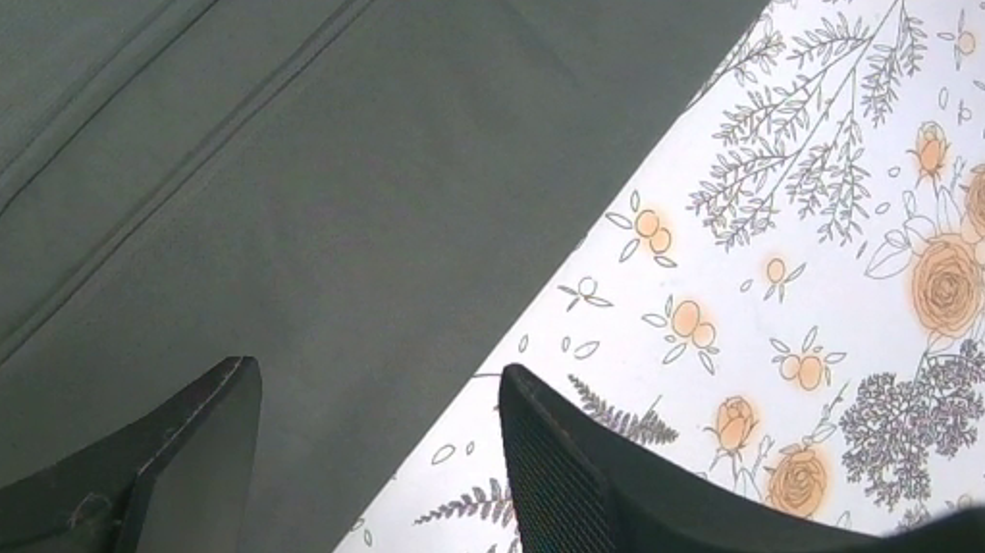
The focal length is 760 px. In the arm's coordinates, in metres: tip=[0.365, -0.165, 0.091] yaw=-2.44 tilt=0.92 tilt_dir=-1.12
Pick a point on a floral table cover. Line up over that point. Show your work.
Floral table cover: at (783, 309)
Spot straight below the gripper: (294, 347)
Error right in the image ≈ 0.181 m
Error up in the image ≈ 0.011 m
Image right, in the arm's axes = (cos(yaw), sin(yaw)) = (cos(-2.44), sin(-2.44)) = (-0.764, -0.645)
Image up, in the arm's axes = (-sin(yaw), cos(yaw)) = (0.645, -0.764)
Move = error right × image right + error up × image up = 0.181 × (-0.764, -0.645) + 0.011 × (0.645, -0.764) = (-0.131, -0.125) m
Goal = tip + move = (0.365, -0.165) + (-0.131, -0.125) = (0.234, -0.290) m
Length of the move = √((-0.131)² + (-0.125)²) = 0.181 m
Lined up before moving (within 0.02 m)? 0.181 ≥ 0.02, so no
